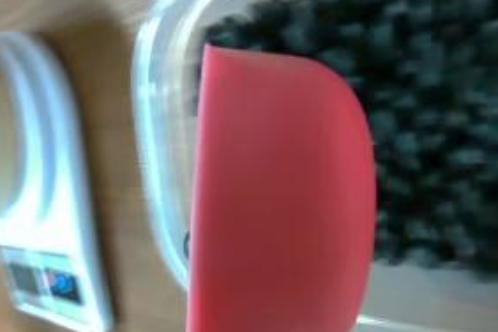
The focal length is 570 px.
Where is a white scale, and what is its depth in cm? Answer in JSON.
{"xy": [46, 239], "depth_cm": 42.0}
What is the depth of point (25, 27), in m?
0.43
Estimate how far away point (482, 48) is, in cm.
14.3
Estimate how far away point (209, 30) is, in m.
0.20
